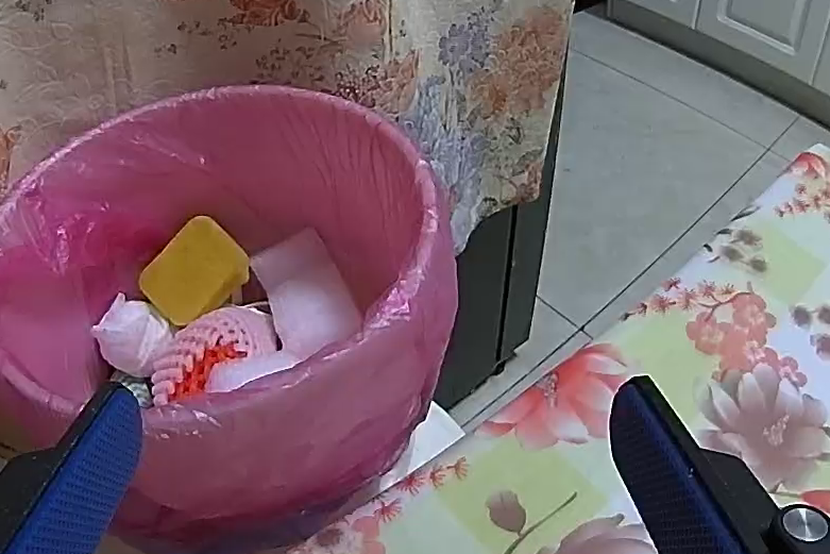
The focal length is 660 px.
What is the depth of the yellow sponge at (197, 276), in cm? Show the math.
Physical span ~ 5.5 cm
Opposite edges: (166, 246), (224, 303)
Span in the image = sqrt((224 - 166)**2 + (303 - 246)**2) = 81 px
Distance = focal length * physical span / span in the image = 660 * 5.5 / 81 = 44.8 cm
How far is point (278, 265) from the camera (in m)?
0.442
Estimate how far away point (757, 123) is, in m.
1.485
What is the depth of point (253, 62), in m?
0.413
